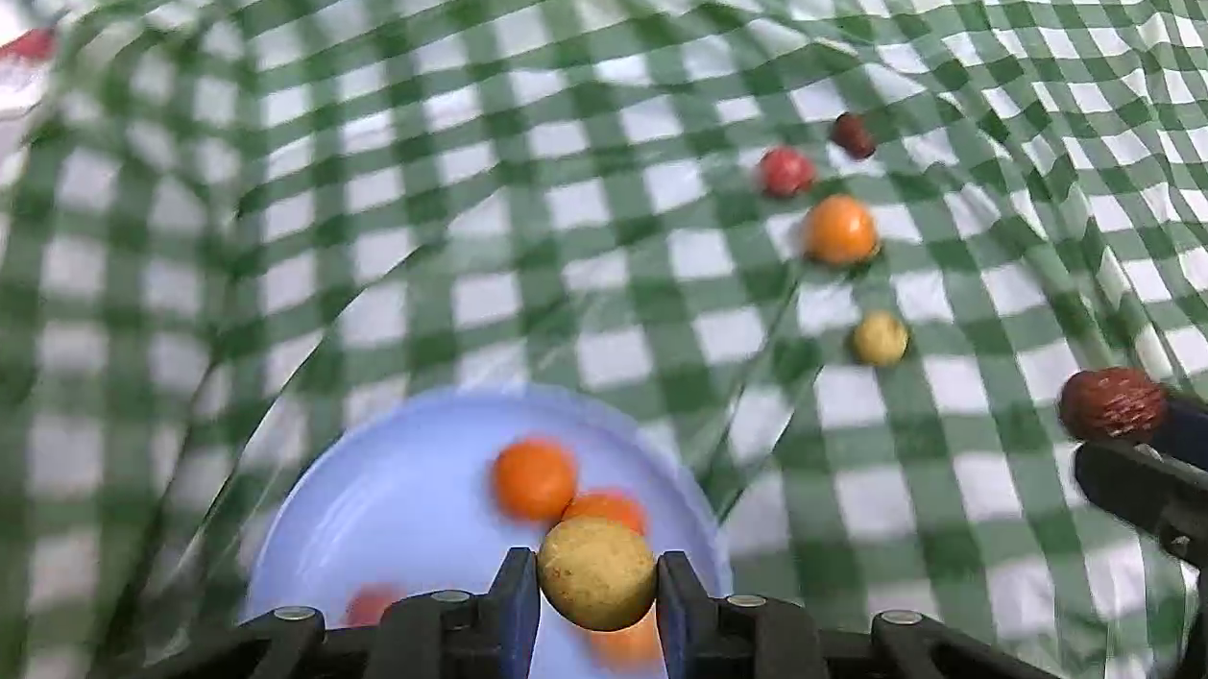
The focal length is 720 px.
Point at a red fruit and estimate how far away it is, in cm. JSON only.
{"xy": [785, 170], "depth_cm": 39.4}
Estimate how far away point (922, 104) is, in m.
0.410
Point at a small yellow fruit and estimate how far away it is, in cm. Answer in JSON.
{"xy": [592, 565], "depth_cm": 13.1}
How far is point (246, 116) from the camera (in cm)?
44.9
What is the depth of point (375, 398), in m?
0.345
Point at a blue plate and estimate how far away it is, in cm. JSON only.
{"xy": [395, 504], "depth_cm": 31.1}
